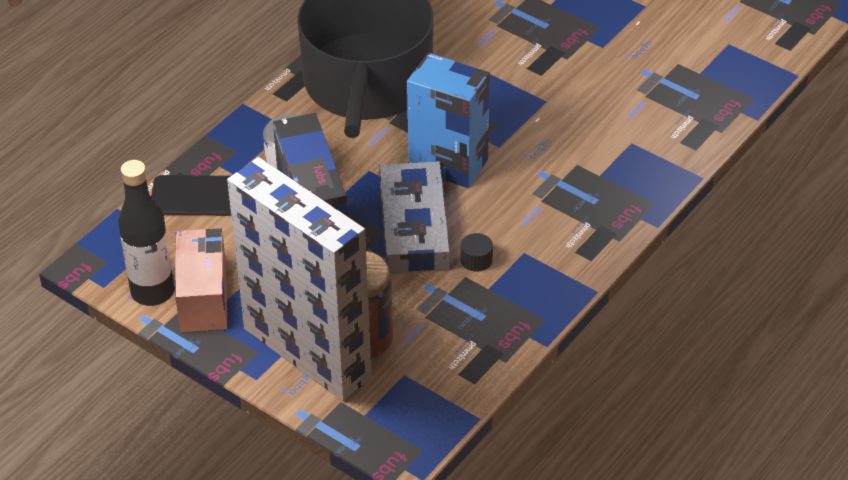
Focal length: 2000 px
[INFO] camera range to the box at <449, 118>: 2.77 m
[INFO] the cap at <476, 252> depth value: 2.72 m
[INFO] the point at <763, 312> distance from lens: 3.66 m
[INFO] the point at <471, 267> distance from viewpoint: 2.73 m
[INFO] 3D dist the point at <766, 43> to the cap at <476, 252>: 0.65 m
